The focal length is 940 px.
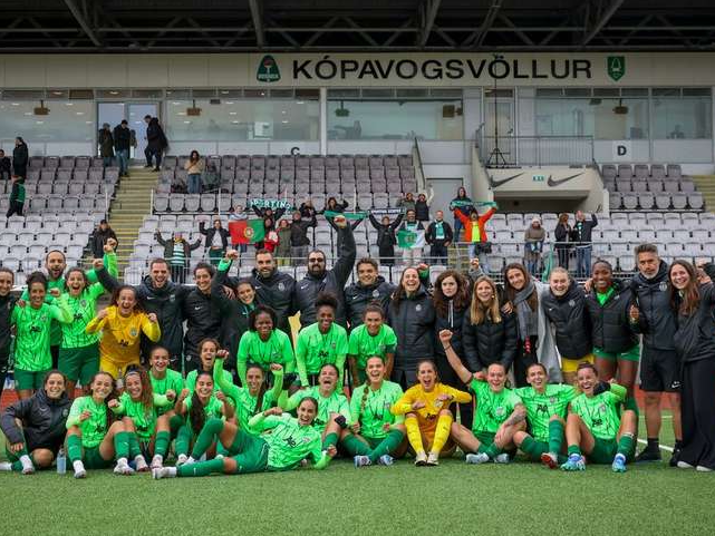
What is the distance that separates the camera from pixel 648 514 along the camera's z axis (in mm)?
5491

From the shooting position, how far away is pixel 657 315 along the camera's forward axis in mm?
7980

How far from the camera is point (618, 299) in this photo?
8.33 m

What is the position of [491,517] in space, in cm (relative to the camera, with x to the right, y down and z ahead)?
(75, 140, 534)

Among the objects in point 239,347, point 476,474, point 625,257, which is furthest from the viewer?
point 625,257

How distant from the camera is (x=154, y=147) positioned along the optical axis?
2820cm

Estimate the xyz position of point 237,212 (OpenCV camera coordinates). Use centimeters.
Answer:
(-303, -140, 2363)

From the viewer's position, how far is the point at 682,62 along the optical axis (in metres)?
30.7

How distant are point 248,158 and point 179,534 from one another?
78.7 ft

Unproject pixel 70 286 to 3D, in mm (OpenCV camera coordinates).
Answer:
(-2623, 173, 8508)

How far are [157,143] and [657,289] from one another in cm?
2233

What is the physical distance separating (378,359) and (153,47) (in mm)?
23507

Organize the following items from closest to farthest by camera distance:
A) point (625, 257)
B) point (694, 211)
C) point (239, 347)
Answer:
point (239, 347), point (625, 257), point (694, 211)

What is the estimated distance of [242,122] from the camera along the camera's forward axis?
97.9 feet

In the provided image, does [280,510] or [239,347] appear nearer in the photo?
[280,510]

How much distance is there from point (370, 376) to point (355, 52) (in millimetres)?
22957

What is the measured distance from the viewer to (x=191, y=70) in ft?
97.5

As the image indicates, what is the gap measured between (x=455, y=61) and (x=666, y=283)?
22.9 m

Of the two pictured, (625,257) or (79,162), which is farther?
(79,162)

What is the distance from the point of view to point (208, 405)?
7.65 meters

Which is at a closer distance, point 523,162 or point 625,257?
point 625,257

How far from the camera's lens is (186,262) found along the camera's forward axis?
63.0 feet

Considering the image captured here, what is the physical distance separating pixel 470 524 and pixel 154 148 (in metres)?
24.5
